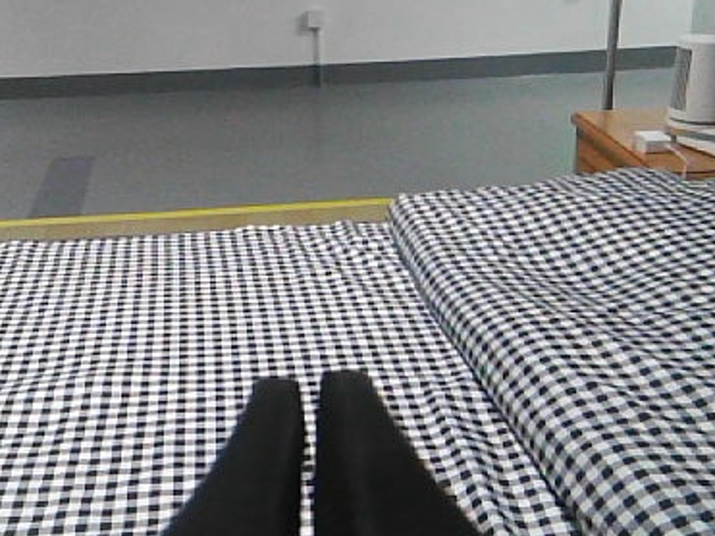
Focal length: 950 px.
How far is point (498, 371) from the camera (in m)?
1.01
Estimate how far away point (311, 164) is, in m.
3.53
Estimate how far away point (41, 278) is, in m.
1.37
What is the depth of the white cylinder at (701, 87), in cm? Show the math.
Physical size ≈ 17.8 cm
Opposite edges: (699, 123), (704, 36)
Apparent size = sqrt((704 - 699)^2 + (123 - 36)^2) = 87 px
Depth = focal length * physical size / apparent size = 950 * 17.8 / 87 = 194.4 cm
